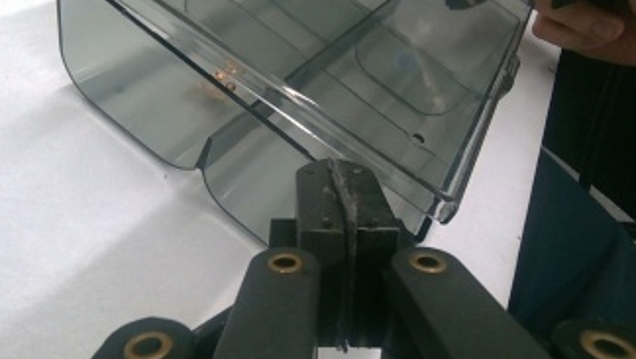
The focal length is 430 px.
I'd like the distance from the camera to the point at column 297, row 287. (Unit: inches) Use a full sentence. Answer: From where the picture was taken, the point at column 297, row 287 is about 2.6 in away.
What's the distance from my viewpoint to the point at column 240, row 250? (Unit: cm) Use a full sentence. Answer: The z-distance from the camera to the point at column 240, row 250 is 13.6 cm.
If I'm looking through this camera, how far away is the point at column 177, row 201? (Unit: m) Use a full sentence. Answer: The camera sees the point at column 177, row 201 at a depth of 0.136 m.
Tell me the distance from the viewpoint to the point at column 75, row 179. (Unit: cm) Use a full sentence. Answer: The point at column 75, row 179 sits 12.5 cm from the camera.
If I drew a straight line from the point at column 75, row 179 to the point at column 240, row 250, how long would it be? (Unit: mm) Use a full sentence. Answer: The 3D distance between the point at column 75, row 179 and the point at column 240, row 250 comes to 55 mm.
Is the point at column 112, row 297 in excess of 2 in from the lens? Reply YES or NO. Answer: YES
